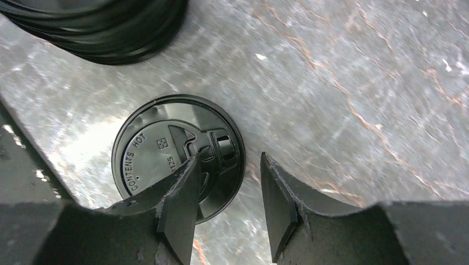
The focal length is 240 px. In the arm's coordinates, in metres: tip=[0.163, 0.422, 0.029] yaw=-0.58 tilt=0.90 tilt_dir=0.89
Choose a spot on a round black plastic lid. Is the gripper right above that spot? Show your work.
Round black plastic lid: pixel (155, 143)
Going straight down, the gripper lands at: (229, 158)
Offset right in the picture ≈ -0.047 m
Offset up in the picture ≈ 0.010 m
Picture right, in the arm's axes = (cos(yaw), sin(yaw)) = (cos(-0.58), sin(-0.58)) = (0.836, -0.548)
Picture up, in the arm's axes = (-sin(yaw), cos(yaw)) = (0.548, 0.836)
Move = offset right · picture right + offset up · picture up = -0.047 · (0.836, -0.548) + 0.010 · (0.548, 0.836) = (-0.034, 0.034) m
New position = tip + move = (0.163, 0.422) + (-0.034, 0.034) = (0.129, 0.456) m
Length of the move = √((-0.034)² + 0.034²) = 0.048 m
Lined up (within 0.02 m)? 0.048 ≥ 0.02, so no
